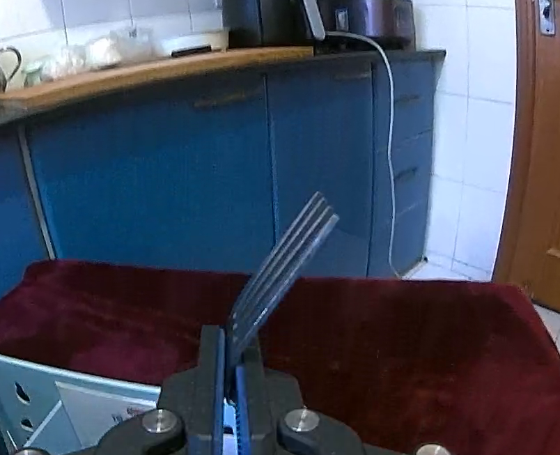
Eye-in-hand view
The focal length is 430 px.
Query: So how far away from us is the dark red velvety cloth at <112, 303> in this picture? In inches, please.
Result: The dark red velvety cloth at <112, 303> lies at roughly 16.4 inches from the camera.
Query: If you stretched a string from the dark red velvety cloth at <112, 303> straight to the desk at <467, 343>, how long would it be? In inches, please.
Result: Measured point to point, the dark red velvety cloth at <112, 303> and the desk at <467, 343> are 13.7 inches apart.
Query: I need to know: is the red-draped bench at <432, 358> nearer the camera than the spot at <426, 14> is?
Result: Yes.
